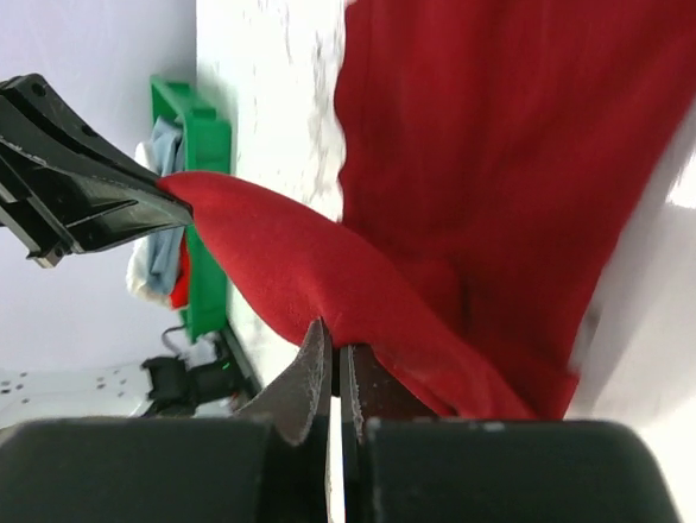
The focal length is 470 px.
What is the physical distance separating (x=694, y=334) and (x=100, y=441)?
203mm

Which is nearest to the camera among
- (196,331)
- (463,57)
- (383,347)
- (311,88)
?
(383,347)

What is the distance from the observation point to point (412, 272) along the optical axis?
0.28 metres

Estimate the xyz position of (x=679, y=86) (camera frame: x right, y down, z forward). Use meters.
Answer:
(0.114, -0.060, 0.159)

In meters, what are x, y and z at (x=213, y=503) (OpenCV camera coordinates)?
(-0.009, 0.016, 0.031)

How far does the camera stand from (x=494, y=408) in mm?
203

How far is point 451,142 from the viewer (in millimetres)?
250

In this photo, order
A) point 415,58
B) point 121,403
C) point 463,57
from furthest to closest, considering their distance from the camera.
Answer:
point 121,403 > point 415,58 > point 463,57

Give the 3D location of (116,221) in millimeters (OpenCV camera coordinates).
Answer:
(-149, -26, 297)

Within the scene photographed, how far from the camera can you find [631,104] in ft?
0.57

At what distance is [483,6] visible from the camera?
0.709ft

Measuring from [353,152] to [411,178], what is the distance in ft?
0.22

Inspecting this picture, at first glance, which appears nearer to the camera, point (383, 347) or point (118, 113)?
point (383, 347)

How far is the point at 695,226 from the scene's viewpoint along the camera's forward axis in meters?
0.17

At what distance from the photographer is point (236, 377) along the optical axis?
0.71 meters

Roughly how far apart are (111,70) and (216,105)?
0.662 feet

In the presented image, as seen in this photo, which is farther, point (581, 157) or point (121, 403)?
point (121, 403)

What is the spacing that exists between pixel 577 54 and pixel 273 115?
346 millimetres

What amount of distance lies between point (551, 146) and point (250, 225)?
0.14 metres

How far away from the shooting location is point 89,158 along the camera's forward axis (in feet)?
0.90

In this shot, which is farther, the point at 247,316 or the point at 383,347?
the point at 247,316

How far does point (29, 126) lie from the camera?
0.849 feet

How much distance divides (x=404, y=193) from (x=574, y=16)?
132 millimetres
